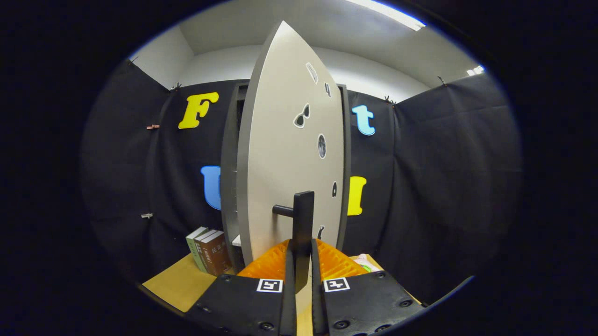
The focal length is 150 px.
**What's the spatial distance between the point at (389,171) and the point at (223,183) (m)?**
1.111 m

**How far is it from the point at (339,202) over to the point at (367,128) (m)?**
0.877 m

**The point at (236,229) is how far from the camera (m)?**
0.459 m

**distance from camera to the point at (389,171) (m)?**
1.053 m

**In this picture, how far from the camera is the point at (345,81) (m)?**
1.050 m

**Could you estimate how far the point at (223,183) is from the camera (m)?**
0.416 m

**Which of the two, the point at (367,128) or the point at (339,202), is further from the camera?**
the point at (367,128)

